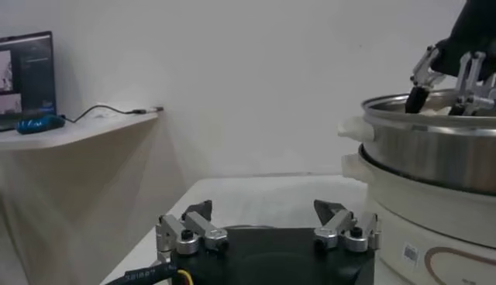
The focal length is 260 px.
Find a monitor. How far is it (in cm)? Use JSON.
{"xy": [26, 50], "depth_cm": 73.1}
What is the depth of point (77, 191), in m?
0.842
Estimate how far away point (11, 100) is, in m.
0.756
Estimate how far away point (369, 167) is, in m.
0.332
